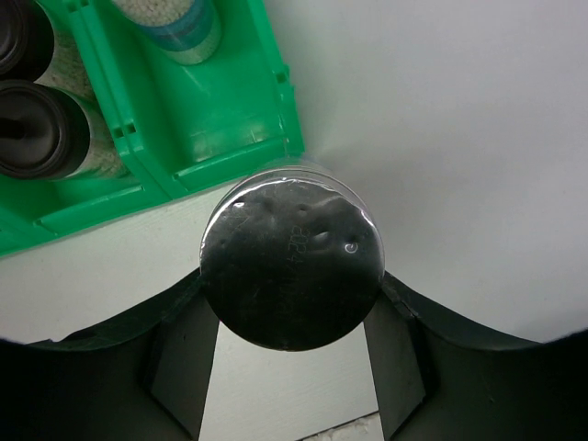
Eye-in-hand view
Next: point [527, 243] or the blue-labelled jar located at [178, 24], which is closer to the camera? Answer: blue-labelled jar located at [178, 24]
Verify: point [249, 54] has smaller depth from the camera than point [279, 304]. Answer: No
depth of point [466, 210]
Measure in cm. Just the number. Answer: 33.8
Is point [514, 102] less than 20 cm from the camera? Answer: No
Give the depth of point [422, 230] relative to the camera. Measure in cm. Just the number. Answer: 34.0
I'm wondering how far point [279, 304] is from point [422, 230]. Measure in cm. Just the number. Answer: 26.4
